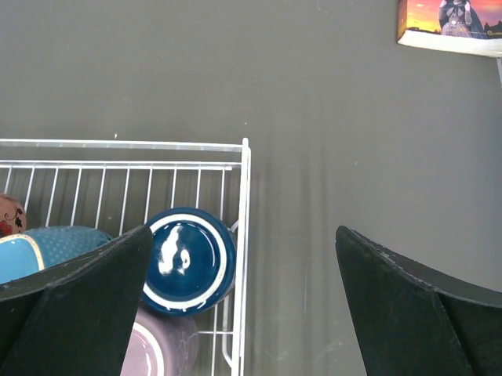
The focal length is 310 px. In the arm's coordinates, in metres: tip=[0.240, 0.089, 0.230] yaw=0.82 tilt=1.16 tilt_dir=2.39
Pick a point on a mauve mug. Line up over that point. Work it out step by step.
Mauve mug: at (162, 348)
Going straight down, the gripper lands at: (245, 250)
Offset right in the picture ~ -0.058 m
Offset up in the picture ~ -0.069 m
Picture right, in the arm's axes = (cos(yaw), sin(yaw)) = (cos(0.82), sin(0.82)) = (0.682, 0.731)
Picture up, in the arm's axes = (-sin(yaw), cos(yaw)) = (-0.731, 0.682)
Move = offset right * picture right + offset up * picture up = -0.058 * (0.682, 0.731) + (-0.069) * (-0.731, 0.682) = (0.011, -0.089) m
Target = tip + move = (0.240, 0.089) + (0.011, -0.089) = (0.251, 0.000) m
Distance to move = sqrt(0.011**2 + (-0.089)**2) = 0.090 m
Already lined up (within 0.02 m)? 0.090 >= 0.02, so no
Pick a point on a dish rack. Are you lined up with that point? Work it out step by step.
Dish rack: at (119, 183)
Going straight down, the gripper lands at: (245, 250)
Offset right in the picture ~ -0.159 m
Offset up in the picture ~ 0.094 m
Picture right, in the arm's axes = (cos(yaw), sin(yaw)) = (cos(0.82), sin(0.82)) = (0.682, 0.731)
Picture up, in the arm's axes = (-sin(yaw), cos(yaw)) = (-0.731, 0.682)
Move = offset right * picture right + offset up * picture up = -0.159 * (0.682, 0.731) + 0.094 * (-0.731, 0.682) = (-0.177, -0.052) m
Target = tip + move = (0.240, 0.089) + (-0.177, -0.052) = (0.063, 0.037) m
Distance to move = sqrt((-0.177)**2 + (-0.052)**2) = 0.184 m
Lined up (within 0.02 m)? 0.184 >= 0.02, so no
